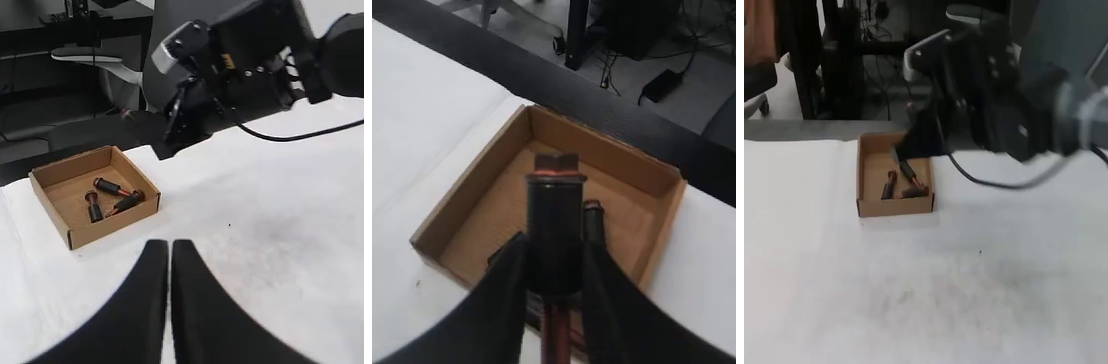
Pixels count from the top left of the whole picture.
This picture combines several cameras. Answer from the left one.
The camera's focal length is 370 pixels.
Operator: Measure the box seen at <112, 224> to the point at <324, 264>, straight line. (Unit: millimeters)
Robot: 309
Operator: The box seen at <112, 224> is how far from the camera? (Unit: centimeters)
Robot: 54.7
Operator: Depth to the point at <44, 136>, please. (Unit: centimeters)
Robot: 198.1
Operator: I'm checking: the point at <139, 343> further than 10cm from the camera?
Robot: no
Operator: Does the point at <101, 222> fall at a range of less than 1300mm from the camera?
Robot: yes
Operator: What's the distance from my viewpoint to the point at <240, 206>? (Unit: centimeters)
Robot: 63.0
